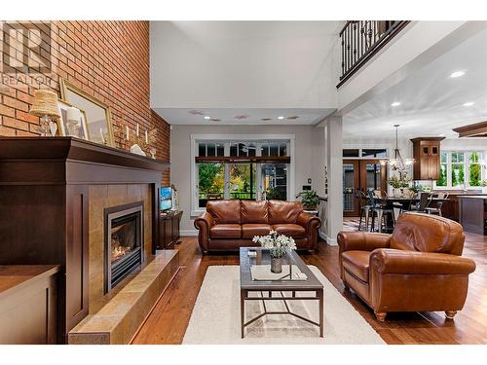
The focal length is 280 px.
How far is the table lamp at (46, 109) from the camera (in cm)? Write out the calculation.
Endpoints: (44, 89), (44, 136)
Actual span ≈ 34.5 cm
Span in the image = 136 − 89 = 47 px
Depth = focal length × actual span / span in the image = 280 × 34.5 / 47 = 205.5 cm
